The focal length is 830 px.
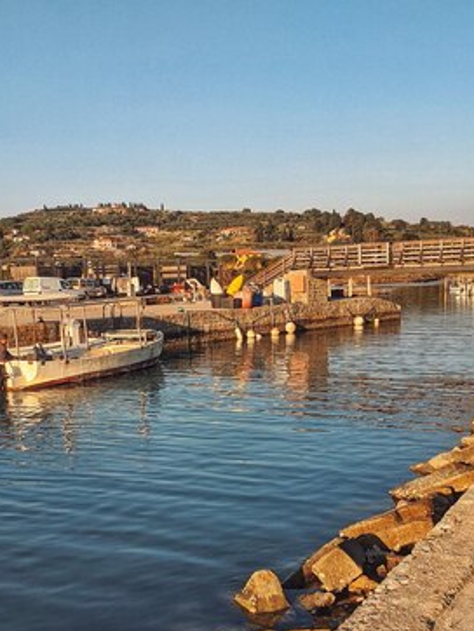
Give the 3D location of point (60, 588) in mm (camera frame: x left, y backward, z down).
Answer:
(2443, -11010, 3759)

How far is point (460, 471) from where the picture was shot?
45.2 feet

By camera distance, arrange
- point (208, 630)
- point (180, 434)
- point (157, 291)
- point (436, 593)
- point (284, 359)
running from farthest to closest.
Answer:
1. point (157, 291)
2. point (284, 359)
3. point (180, 434)
4. point (208, 630)
5. point (436, 593)

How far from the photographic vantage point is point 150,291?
7053 centimetres

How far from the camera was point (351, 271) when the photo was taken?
193 feet

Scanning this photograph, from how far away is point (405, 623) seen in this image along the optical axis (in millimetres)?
6503

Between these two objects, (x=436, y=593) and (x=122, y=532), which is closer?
(x=436, y=593)

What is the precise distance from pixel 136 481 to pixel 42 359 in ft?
50.6

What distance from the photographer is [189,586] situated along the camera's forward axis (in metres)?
11.0

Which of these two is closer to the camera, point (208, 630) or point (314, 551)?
point (208, 630)

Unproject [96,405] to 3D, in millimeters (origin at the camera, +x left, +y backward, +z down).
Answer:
(4790, -27897, 3062)

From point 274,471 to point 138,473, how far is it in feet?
9.80

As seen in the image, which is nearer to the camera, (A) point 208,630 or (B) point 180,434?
(A) point 208,630

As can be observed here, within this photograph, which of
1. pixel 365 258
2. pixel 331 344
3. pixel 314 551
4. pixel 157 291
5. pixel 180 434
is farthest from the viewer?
pixel 157 291

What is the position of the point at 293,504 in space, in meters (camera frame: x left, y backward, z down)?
(-1.05, -15.09, 3.50)

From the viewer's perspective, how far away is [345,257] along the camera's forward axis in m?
61.3

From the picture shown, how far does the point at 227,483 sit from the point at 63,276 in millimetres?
62925

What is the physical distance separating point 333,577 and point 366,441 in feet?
37.3

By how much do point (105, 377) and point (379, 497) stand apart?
20.3 m

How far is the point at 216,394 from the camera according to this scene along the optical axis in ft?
98.1

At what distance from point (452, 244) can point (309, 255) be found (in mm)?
11663

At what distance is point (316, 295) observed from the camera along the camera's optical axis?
62.8 metres

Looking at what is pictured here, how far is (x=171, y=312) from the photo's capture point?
52.6 meters
